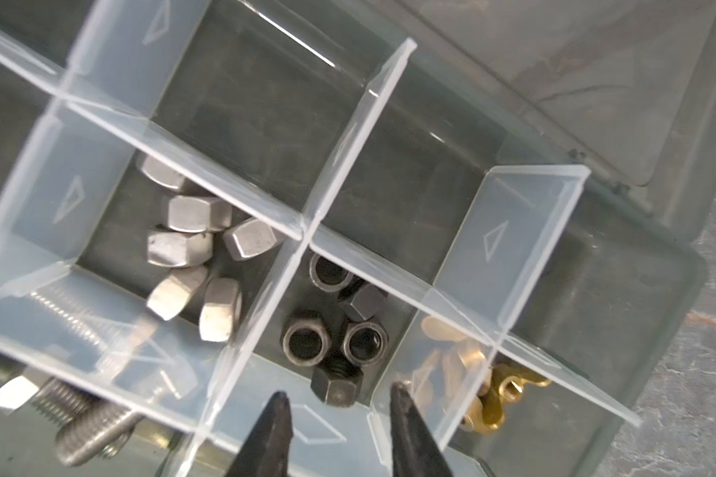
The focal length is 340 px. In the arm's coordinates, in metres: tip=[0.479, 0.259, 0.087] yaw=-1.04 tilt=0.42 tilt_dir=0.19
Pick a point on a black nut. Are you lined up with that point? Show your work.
Black nut: at (337, 377)
Spot straight below the gripper: (323, 332)
Gap right in the image ≈ 0.006 m
Gap up in the image ≈ -0.016 m
Image right, in the arm's axes = (cos(yaw), sin(yaw)) = (cos(-1.04), sin(-1.04)) = (0.506, -0.862)
Image up, in the arm's axes = (-sin(yaw), cos(yaw)) = (0.862, 0.506)
Move = gap right · image right + gap up · image up = 0.006 · (0.506, -0.862) + (-0.016) · (0.862, 0.506) = (-0.011, -0.013) m
Target = tip + move = (0.479, 0.259) + (-0.011, -0.013) = (0.468, 0.246) m
Distance to move = √((-0.011)² + (-0.013)²) = 0.017 m
Lined up (within 0.02 m)? 0.017 < 0.02, so yes
